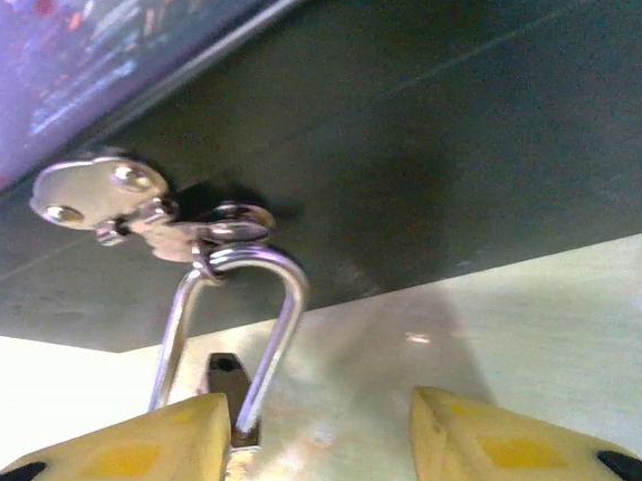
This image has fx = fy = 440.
Tell me the distance between the camera and the clasp @ [102, 191]. I need it in metres. Format: JSON -> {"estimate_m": 0.060}
Under 0.03 meters from the camera, point [410, 73]? Format: JSON -> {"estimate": false}
From the camera's point of view, how much farther is point [287, 396] than point [180, 342], in metres? Format: JSON -> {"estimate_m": 0.038}
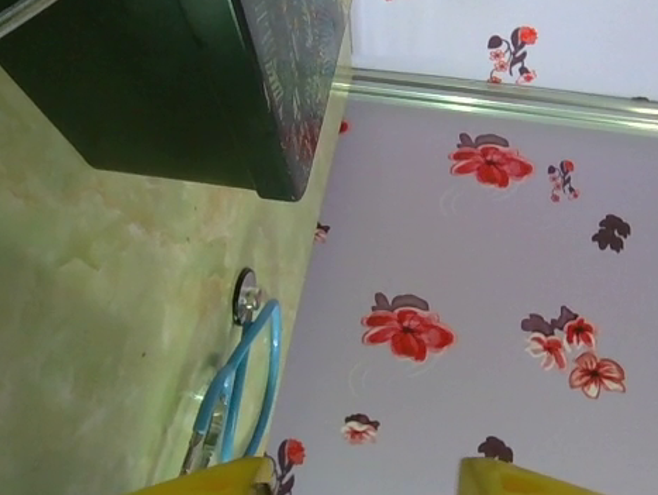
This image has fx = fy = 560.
Tell me the distance between the camera and point [495, 470]. I need it in metres. Format: JSON -> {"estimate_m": 0.081}
Under 0.3 meters from the camera, the blue stethoscope @ [238, 391]? Format: JSON -> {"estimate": false}
From the camera's point of view, how much farther is the tabletop @ [62, 320] than point [41, 43], in metres? Format: JSON -> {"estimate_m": 0.062}
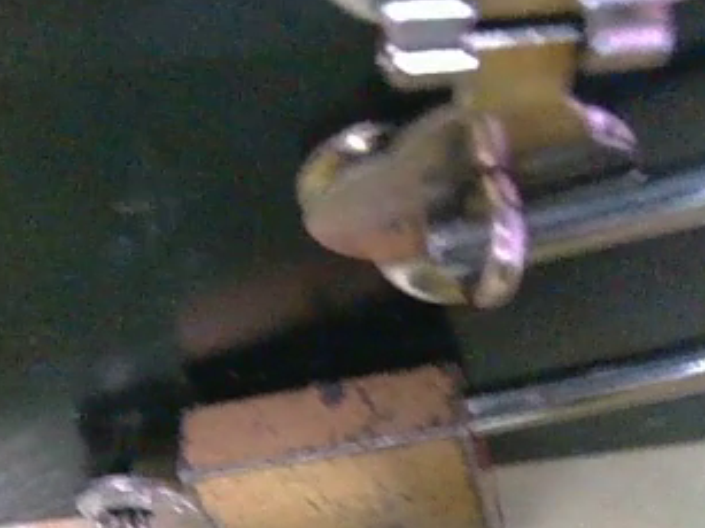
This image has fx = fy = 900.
Tell me the distance between the camera and point [703, 331]. I need it in metres. Format: JSON -> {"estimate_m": 0.090}
Under 0.2 meters from the camera, the brass padlock @ [338, 478]? Format: JSON -> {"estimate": true}
